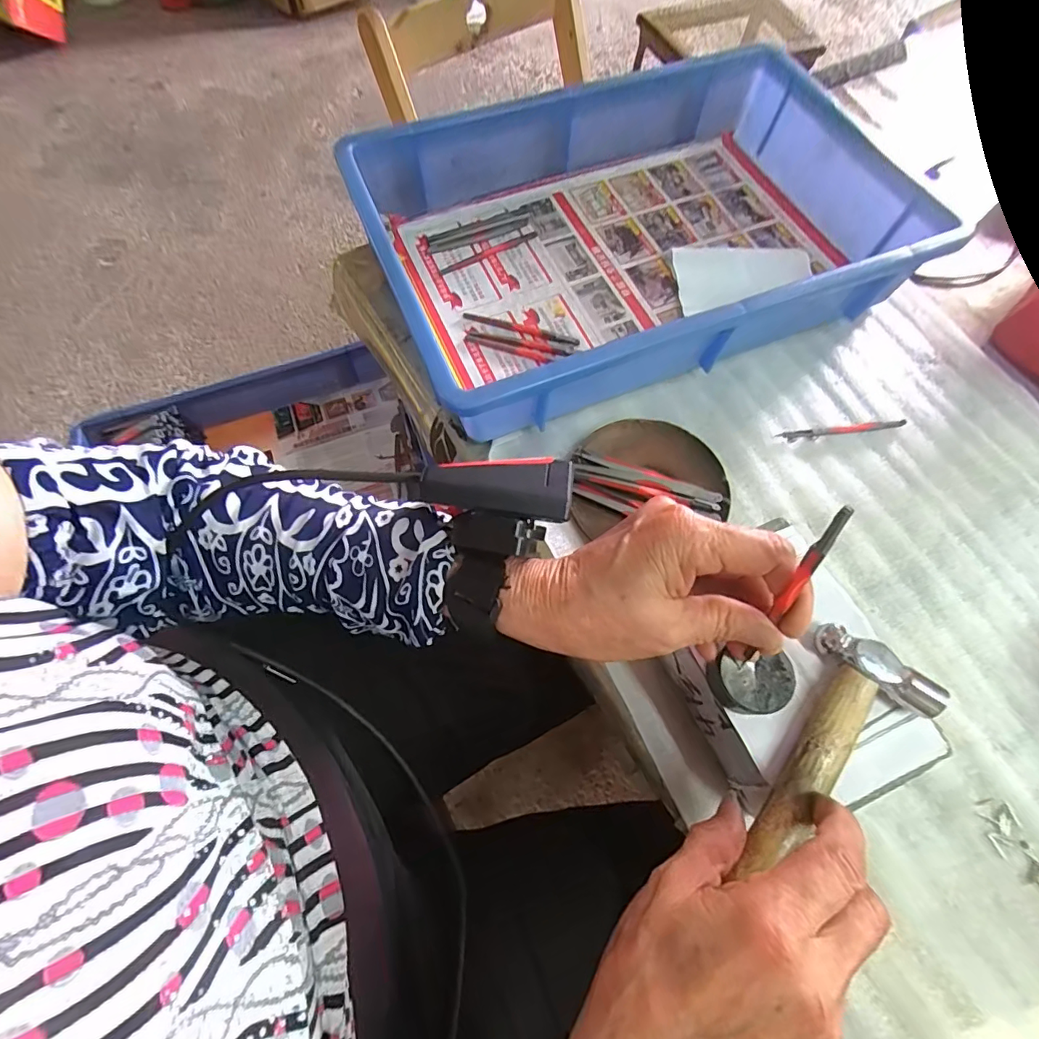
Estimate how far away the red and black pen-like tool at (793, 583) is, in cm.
20.6
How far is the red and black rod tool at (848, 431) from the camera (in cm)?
38.5
